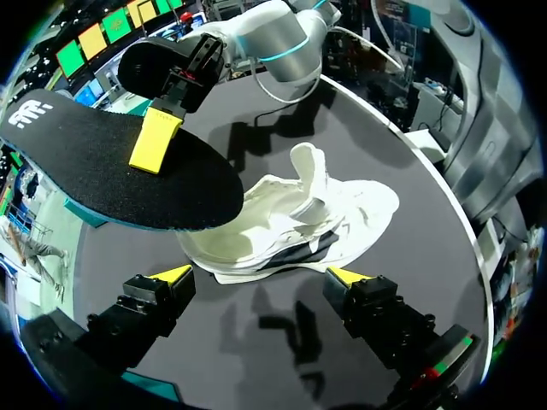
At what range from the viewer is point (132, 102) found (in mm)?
3233

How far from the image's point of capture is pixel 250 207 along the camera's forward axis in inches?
8.69

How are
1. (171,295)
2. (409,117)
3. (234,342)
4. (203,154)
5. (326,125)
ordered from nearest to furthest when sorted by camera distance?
(171,295)
(203,154)
(234,342)
(326,125)
(409,117)

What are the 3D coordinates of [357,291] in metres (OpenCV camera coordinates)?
(0.043, 0.042, 0.070)

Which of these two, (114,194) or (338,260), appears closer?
(114,194)

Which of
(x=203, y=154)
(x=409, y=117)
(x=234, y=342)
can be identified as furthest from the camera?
(x=409, y=117)

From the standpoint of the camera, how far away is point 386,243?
0.234m

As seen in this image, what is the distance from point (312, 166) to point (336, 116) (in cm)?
37.0

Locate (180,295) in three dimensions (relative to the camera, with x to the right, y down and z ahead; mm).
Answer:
(-47, 50, 82)

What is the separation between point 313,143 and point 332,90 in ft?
1.081

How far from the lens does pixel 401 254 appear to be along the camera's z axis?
219 millimetres

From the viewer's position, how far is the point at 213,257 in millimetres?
181

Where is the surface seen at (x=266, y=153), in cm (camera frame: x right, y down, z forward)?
(-0.1, -10.8, 37.8)

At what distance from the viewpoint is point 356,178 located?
1.003 ft

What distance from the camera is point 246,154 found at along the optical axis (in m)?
0.388

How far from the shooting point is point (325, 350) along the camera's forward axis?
0.173 m

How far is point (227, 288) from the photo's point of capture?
9.61 inches

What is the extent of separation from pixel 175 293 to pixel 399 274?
28.6 cm

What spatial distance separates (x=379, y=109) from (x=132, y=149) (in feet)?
7.701

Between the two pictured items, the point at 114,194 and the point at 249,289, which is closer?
the point at 114,194

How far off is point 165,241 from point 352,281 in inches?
12.95

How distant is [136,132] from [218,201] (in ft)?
0.263

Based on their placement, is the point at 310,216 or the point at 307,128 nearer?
the point at 310,216
